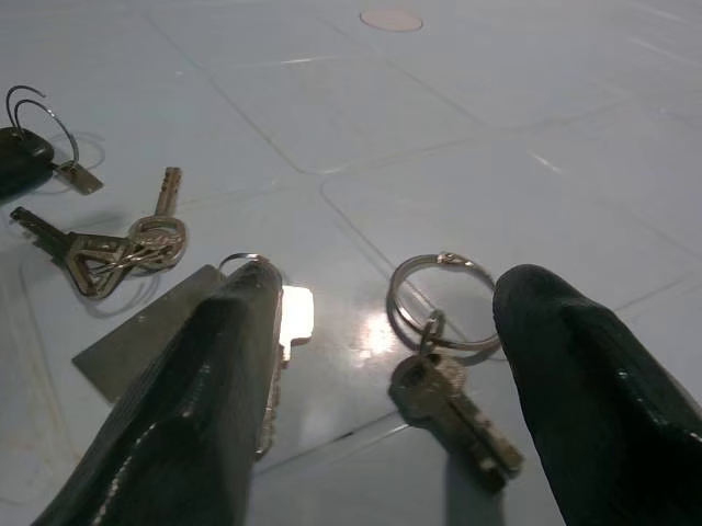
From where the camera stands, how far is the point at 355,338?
13.0cm

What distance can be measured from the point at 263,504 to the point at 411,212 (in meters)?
0.11

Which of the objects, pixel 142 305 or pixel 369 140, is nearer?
pixel 142 305

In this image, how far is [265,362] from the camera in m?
0.09

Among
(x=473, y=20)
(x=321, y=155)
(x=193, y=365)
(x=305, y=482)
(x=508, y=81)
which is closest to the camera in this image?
(x=193, y=365)

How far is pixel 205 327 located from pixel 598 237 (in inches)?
6.30

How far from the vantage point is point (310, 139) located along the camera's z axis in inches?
8.06

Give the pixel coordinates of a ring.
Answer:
(439, 322)

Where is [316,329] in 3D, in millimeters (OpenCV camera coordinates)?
(-10, 21, 131)

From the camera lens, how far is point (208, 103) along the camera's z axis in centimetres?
21.9

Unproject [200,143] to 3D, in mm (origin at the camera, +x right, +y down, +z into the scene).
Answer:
(-64, -49, 193)

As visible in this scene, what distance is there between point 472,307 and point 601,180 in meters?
0.11

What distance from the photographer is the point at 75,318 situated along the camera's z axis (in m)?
0.13

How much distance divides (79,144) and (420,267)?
0.15 meters

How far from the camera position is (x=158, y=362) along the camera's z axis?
0.214 feet

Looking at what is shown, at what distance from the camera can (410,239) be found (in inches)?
6.40

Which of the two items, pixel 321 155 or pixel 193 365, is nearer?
pixel 193 365

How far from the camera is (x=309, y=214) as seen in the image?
16.7 centimetres
